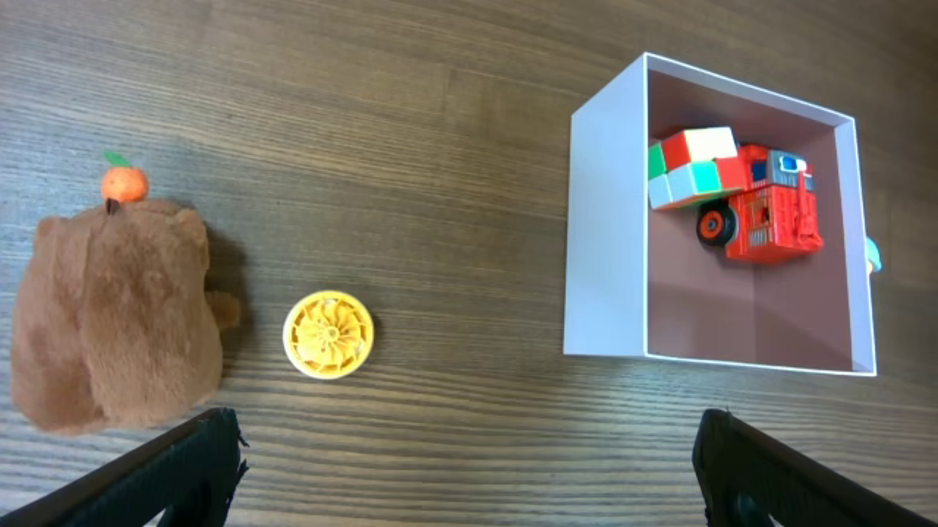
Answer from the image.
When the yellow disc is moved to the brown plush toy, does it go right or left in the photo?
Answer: Left
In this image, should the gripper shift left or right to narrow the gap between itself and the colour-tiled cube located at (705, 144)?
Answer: Right
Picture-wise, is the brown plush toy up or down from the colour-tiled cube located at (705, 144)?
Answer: Down
